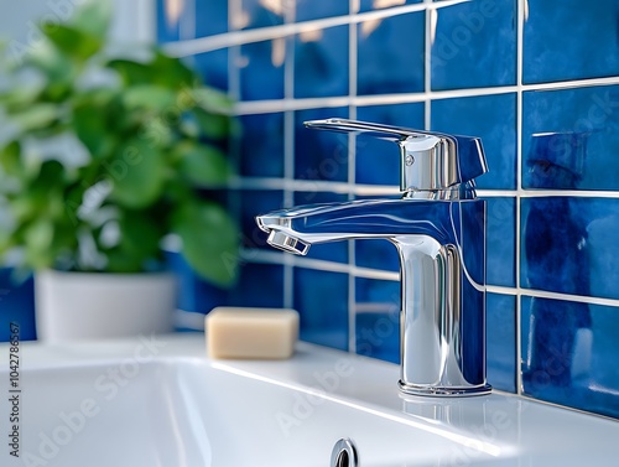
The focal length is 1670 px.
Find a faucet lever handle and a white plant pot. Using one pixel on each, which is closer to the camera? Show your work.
Faucet lever handle: pixel (421, 154), depth ≈ 98.0 cm
White plant pot: pixel (102, 305), depth ≈ 134.9 cm
Compare the depths: 98.0 < 134.9
Answer: faucet lever handle
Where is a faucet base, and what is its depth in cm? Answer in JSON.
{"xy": [445, 390], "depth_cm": 100.4}
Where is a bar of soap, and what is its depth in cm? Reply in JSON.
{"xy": [251, 332], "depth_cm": 114.1}
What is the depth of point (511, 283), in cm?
102.8
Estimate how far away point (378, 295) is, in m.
1.154
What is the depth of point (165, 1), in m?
1.463
